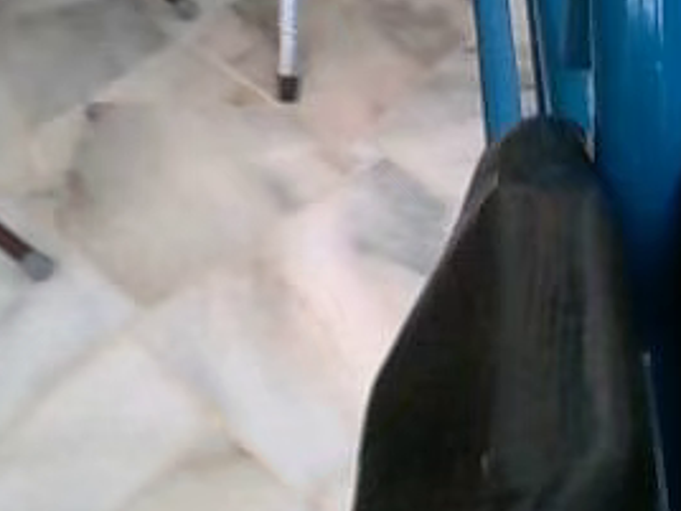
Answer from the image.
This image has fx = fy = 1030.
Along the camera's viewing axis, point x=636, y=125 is 75 millimetres out.
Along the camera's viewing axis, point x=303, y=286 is 1092 millimetres out.
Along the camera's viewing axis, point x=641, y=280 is 75 millimetres out.
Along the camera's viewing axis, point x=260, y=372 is 1023 millimetres out.
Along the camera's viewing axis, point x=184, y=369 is 1029 millimetres out.
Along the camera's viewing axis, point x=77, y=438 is 988 millimetres out.
